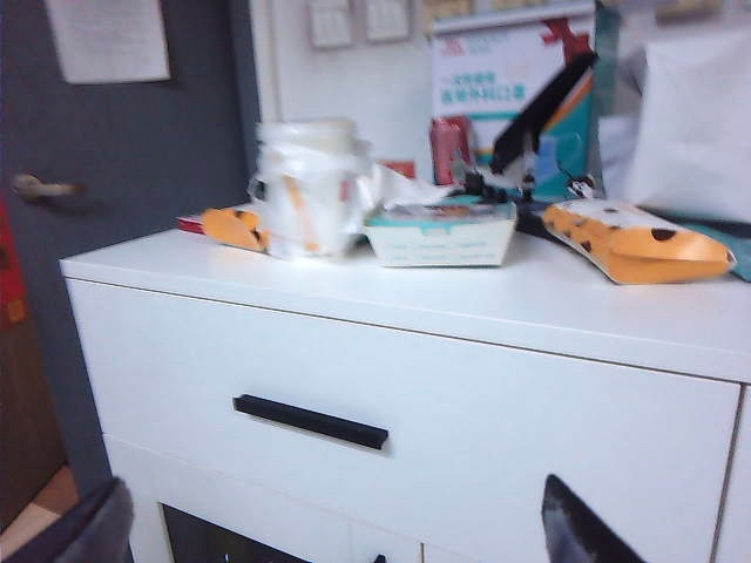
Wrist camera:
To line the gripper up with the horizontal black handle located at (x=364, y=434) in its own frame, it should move 10 millimeters to the left and 239 millimeters down.
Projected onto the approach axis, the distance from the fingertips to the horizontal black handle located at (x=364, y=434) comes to 230 millimeters.
